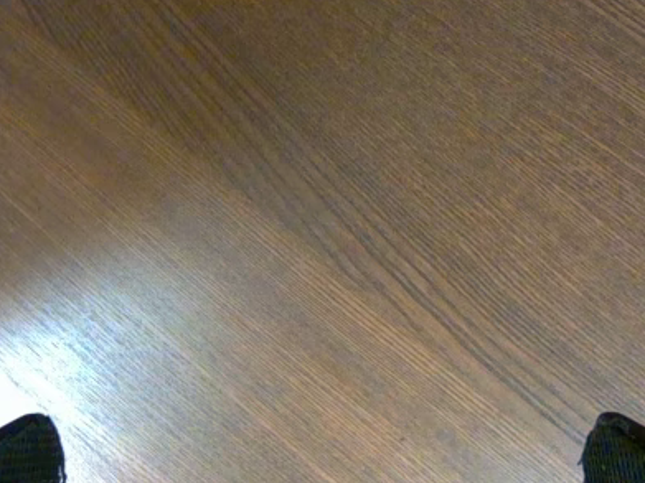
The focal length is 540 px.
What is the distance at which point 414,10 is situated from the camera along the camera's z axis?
25.8 centimetres

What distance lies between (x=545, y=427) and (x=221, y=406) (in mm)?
176

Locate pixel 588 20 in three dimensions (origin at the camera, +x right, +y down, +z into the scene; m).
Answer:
(0.119, -0.099, 0.239)

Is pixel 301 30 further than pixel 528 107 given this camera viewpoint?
Yes

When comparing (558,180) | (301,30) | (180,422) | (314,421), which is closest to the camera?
(558,180)

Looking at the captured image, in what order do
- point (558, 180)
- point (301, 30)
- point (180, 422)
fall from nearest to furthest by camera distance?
point (558, 180) → point (301, 30) → point (180, 422)

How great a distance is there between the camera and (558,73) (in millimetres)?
244

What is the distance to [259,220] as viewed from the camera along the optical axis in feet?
0.955

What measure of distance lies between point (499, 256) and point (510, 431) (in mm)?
90

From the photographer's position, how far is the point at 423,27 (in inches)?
10.14

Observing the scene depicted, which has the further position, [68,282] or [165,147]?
[68,282]

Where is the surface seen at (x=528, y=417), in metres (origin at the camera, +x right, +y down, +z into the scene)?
(0.104, 0.089, 0.265)

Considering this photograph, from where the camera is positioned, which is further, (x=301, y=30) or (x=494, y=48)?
(x=301, y=30)

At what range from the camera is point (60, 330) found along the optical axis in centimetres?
33.5

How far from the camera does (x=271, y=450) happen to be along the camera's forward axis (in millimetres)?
305

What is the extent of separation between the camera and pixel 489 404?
27.0cm

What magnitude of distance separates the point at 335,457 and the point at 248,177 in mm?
162

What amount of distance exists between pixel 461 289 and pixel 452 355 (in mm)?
35

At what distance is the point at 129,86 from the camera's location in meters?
0.302

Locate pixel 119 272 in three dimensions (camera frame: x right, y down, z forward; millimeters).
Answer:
(-120, 19, 318)

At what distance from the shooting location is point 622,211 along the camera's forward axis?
9.58 inches

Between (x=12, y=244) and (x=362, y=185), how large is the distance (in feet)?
0.739

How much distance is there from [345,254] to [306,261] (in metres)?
0.022
